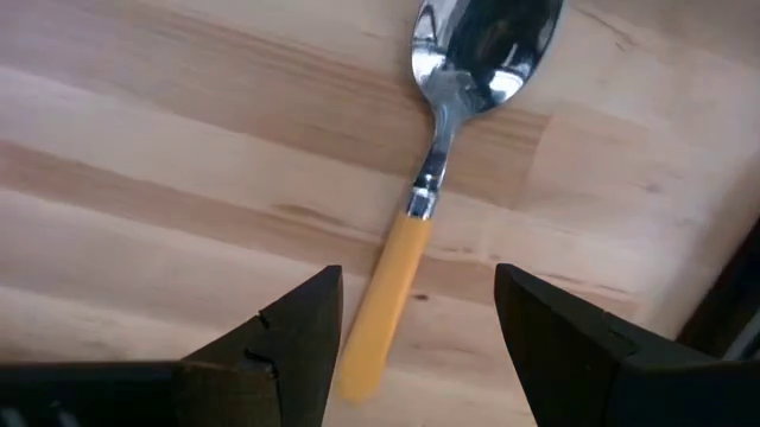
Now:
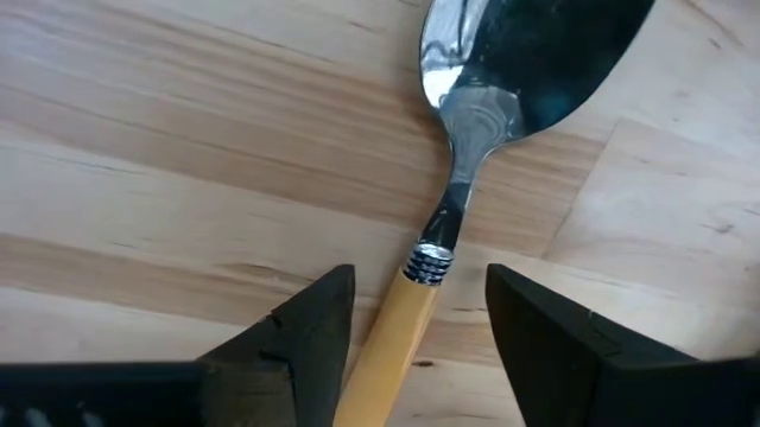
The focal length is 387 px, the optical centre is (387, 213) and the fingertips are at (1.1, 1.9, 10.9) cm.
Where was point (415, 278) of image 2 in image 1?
[411, 215]
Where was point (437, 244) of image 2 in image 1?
[427, 189]
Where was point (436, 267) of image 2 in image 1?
[427, 206]
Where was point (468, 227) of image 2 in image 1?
[450, 179]
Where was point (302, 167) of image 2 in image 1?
[331, 132]
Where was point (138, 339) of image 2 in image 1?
[216, 267]
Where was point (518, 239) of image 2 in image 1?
[490, 191]
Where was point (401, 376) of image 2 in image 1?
[397, 315]
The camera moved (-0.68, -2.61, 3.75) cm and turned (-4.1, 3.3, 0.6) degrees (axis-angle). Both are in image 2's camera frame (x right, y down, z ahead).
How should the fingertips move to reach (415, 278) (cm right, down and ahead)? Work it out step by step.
In image 1: (411, 215)
Lens distortion: small
Without the rotation = (411, 215) rotated by (4.1, -3.3, -0.6) degrees = (389, 187)
Disparity in y = 187 - 278 = -91 px
Pixels from centre = 187 - 213 = -26 px
Depth = (focal length * move down - pixels from centre * move ahead) / disparity = (387 * (-2.61) - (-26) * 3.75) / (-91) = (-1010.07 - (-97.5)) / (-91) = -912.57 / (-91) = 10.0 cm
Right of the camera = (x - centre x) * depth / focal length = (415 - 387) * 10.0 / 387 = 0.7 cm
Down from the camera = (y - centre y) * depth / focal length = (278 - 213) * 10.0 / 387 = 1.7 cm
Offset = (right, down, depth) - fingertips = (0.7, 1.7, 10.0) - (1.1, 1.9, 10.9) = (-0.4, -0.2, -0.9) cm
Between the fingers? yes
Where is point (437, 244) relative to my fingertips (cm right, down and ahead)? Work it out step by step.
In image 1: (427, 189)
Lens distortion: small
Without the rotation = (427, 189) rotated by (4.1, -3.3, -0.6) degrees = (404, 161)
Disparity in y = 161 - 244 = -83 px
Pixels from centre = 161 - 213 = -52 px
Depth = (focal length * move down - pixels from centre * move ahead) / disparity = (387 * (-2.61) - (-52) * 3.75) / (-83) = (-1010.07 - (-195)) / (-83) = -815.07 / (-83) = 9.8 cm
Right of the camera = (x - centre x) * depth / focal length = (437 - 387) * 9.8 / 387 = 1.3 cm
Down from the camera = (y - centre y) * depth / focal length = (244 - 213) * 9.8 / 387 = 0.8 cm
Offset = (right, down, depth) - fingertips = (1.3, 0.8, 9.8) - (1.1, 1.9, 10.9) = (0.2, -1.1, -1.1) cm
Between the fingers? maybe
